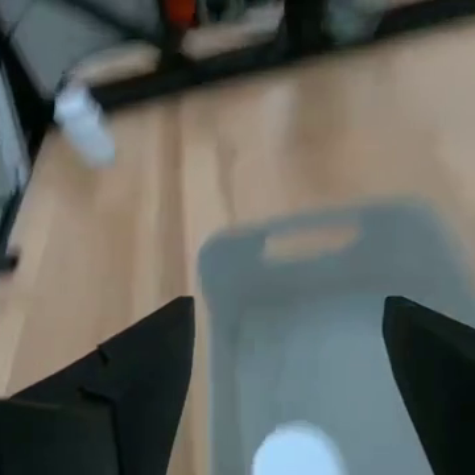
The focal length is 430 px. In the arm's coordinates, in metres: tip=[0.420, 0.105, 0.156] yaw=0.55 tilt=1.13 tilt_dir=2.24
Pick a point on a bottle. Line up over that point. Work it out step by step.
Bottle: pixel (78, 112)
Going straight down, the gripper lands at: (326, 433)
Gap right in the picture ≈ -0.210 m
Gap up in the picture ≈ 0.329 m
Picture right, in the arm's axes = (cos(yaw), sin(yaw)) = (cos(0.55), sin(0.55)) = (0.853, 0.523)
Picture up, in the arm's axes = (-sin(yaw), cos(yaw)) = (-0.523, 0.853)
Move = gap right × picture right + gap up × picture up = -0.210 × (0.853, 0.523) + 0.329 × (-0.523, 0.853) = (-0.351, 0.171) m
Goal = tip + move = (0.420, 0.105) + (-0.351, 0.171) = (0.069, 0.276) m
Distance to move = √((-0.351)² + 0.171²) = 0.390 m
Lined up already (within 0.02 m)? 0.390 ≥ 0.02, so no
